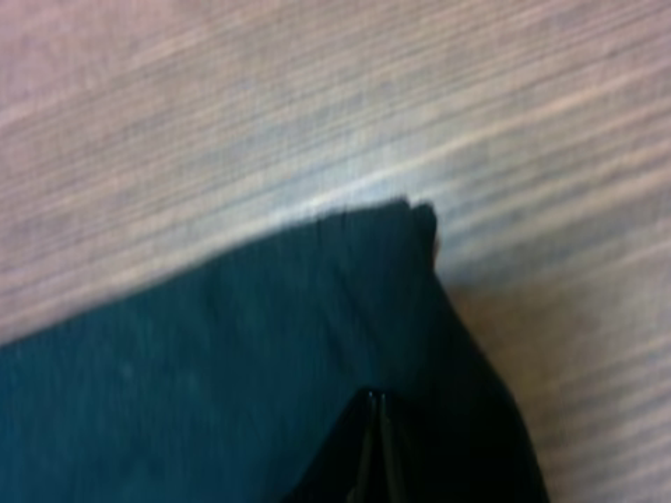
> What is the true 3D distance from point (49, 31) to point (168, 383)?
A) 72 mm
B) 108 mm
B)
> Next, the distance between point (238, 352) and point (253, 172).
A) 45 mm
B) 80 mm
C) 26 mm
A)
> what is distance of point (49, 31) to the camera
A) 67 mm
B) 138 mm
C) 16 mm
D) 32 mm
B)
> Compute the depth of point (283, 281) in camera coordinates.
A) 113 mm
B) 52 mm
A)
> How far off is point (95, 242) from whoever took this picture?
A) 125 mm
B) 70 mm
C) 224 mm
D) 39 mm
A)
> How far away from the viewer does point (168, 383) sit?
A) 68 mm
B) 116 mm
B)
